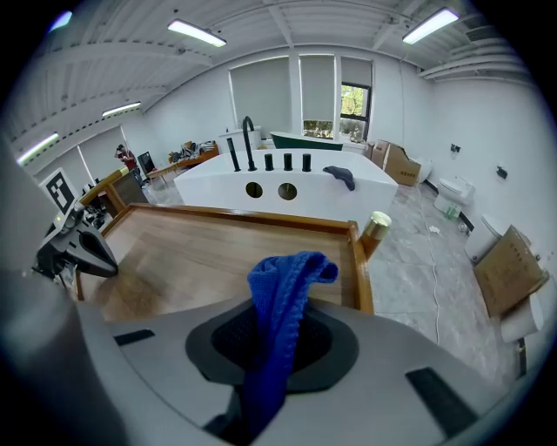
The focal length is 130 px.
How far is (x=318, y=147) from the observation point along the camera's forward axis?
180.2 cm

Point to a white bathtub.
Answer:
(287, 186)

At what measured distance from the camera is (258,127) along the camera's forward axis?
2.742 metres

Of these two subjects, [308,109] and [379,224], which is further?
[308,109]

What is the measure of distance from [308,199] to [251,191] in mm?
347

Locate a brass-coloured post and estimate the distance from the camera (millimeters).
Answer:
[376, 228], 116 millimeters

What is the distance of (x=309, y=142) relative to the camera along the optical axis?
1771 millimetres

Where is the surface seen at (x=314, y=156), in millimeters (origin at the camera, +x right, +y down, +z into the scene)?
(331, -631, 1010)

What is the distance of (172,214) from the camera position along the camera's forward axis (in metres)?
0.247

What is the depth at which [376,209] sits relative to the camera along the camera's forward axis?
62.4cm

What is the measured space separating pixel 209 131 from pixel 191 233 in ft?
14.670

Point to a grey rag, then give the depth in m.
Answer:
(345,174), 0.557 m

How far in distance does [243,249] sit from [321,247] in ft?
0.322

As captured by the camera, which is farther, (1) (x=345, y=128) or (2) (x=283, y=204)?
(1) (x=345, y=128)

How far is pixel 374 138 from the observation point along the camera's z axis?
236.6 centimetres

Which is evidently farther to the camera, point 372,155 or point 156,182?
point 156,182

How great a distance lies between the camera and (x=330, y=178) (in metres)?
0.601

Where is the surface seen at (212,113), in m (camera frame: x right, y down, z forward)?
(-1.732, -3.230, 2.729)

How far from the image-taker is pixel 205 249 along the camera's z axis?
0.170 metres

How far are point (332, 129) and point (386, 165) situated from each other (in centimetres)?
173.7
